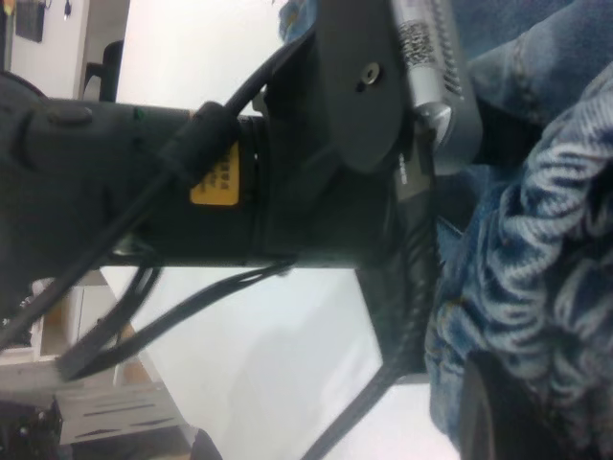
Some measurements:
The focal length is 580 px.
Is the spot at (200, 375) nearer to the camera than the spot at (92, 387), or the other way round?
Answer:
The closer one is the spot at (200, 375).
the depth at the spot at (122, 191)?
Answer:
Estimated at 199 mm.
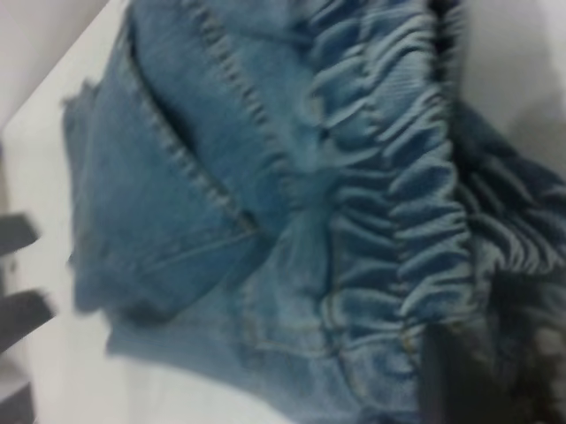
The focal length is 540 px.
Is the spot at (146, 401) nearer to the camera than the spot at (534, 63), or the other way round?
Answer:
The closer one is the spot at (534, 63).
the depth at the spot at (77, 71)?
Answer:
Estimated at 520 mm.
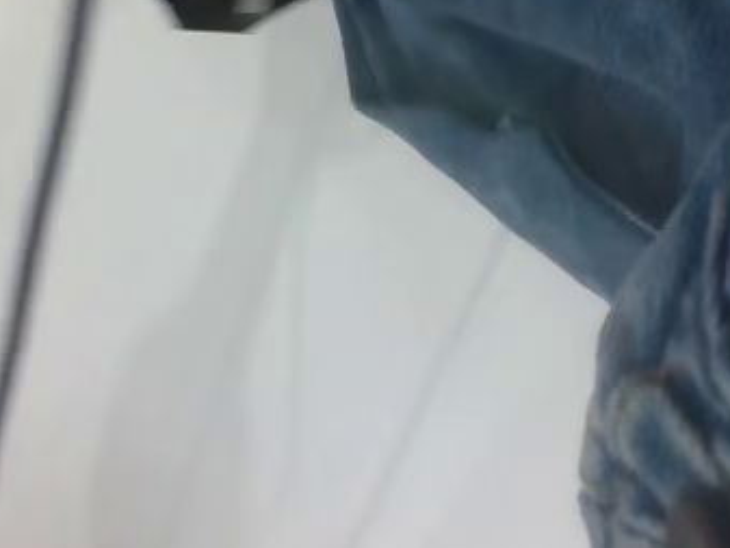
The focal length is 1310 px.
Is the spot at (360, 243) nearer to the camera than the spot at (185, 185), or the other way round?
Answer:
The closer one is the spot at (360, 243).
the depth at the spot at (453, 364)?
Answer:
Estimated at 408 mm.
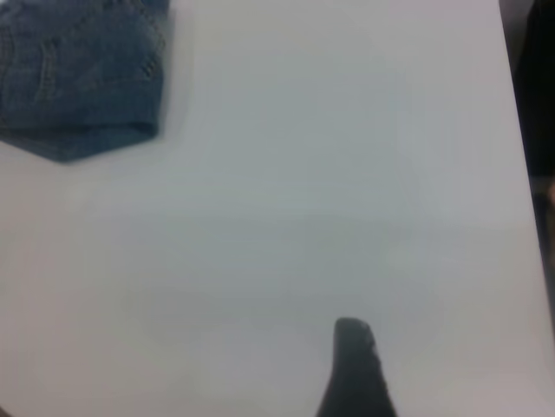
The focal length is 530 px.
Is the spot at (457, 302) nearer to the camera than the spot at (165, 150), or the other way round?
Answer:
The closer one is the spot at (457, 302).
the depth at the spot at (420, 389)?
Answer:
Estimated at 406 mm.
